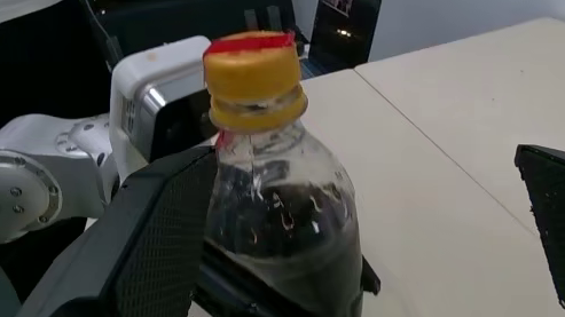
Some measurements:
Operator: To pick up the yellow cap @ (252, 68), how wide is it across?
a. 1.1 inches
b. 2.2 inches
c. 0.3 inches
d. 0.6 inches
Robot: a
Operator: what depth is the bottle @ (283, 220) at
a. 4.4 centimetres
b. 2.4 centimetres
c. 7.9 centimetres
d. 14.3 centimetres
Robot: d
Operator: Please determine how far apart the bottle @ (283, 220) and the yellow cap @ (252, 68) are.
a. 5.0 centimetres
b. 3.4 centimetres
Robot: a
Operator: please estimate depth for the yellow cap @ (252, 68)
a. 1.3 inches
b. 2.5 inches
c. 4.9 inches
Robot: c
